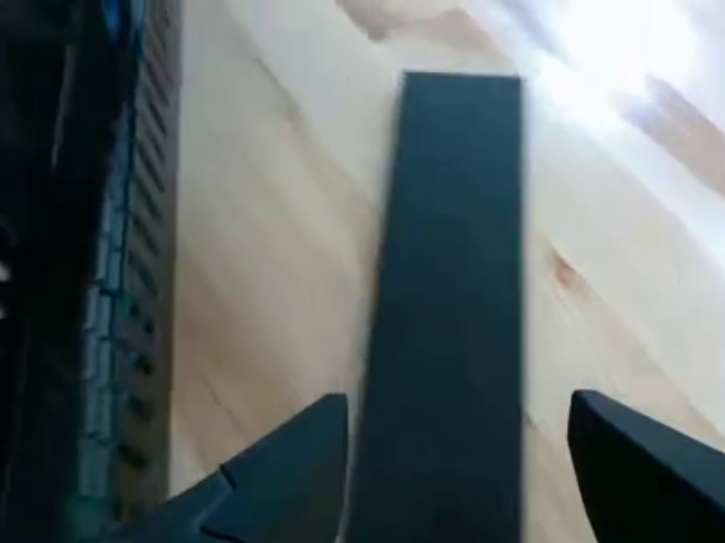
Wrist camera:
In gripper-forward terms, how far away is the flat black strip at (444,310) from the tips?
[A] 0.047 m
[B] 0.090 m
B
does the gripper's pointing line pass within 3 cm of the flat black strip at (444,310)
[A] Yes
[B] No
A
